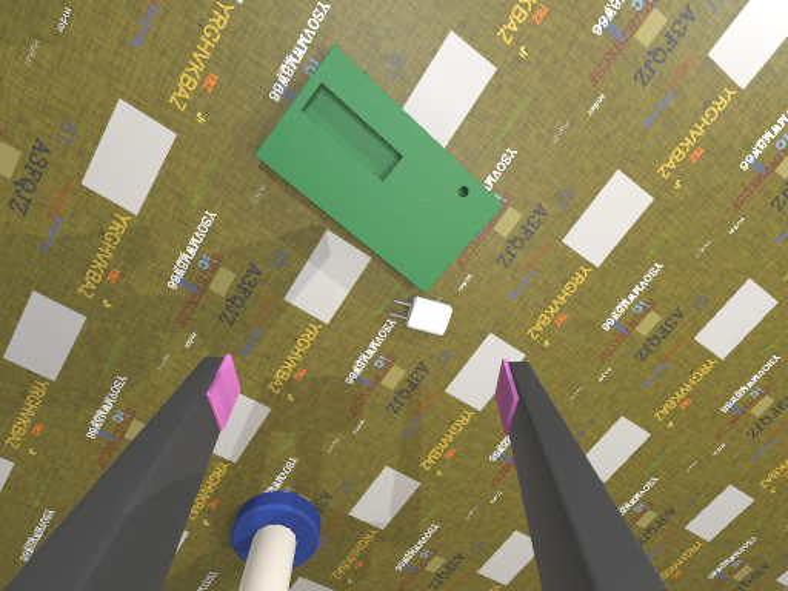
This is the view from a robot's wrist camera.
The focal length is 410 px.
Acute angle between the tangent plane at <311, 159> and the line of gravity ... 90 degrees
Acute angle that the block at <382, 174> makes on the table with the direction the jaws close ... 40 degrees
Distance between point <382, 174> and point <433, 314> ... 12.5 cm
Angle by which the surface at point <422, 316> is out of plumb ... 89 degrees
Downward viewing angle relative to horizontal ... 71 degrees
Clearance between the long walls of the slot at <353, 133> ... 2.4 cm
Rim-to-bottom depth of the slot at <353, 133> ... 1.1 cm
